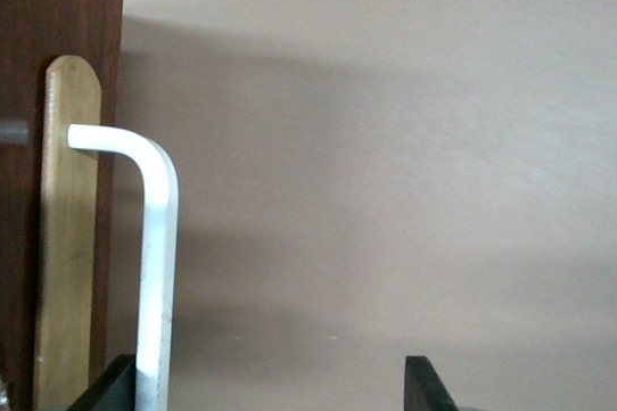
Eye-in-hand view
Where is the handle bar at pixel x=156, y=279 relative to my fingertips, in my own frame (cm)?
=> Left by 3.4 cm, up by 4.6 cm, back by 2.7 cm
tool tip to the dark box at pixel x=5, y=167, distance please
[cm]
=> Approximately 11.3 cm
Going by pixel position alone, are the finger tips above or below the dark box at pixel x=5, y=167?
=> Below
